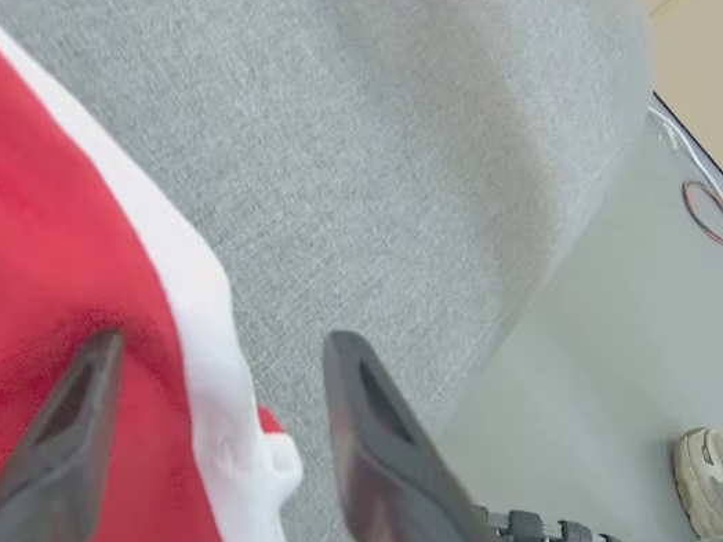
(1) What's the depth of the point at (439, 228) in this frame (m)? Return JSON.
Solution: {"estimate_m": 0.241}
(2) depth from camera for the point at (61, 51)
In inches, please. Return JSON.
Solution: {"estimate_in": 6.1}
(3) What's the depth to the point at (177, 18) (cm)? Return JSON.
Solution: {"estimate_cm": 18.6}
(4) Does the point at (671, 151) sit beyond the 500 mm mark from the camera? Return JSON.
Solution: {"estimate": true}
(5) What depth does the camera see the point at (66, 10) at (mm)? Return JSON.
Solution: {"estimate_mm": 160}
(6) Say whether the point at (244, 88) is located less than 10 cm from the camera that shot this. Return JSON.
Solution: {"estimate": false}
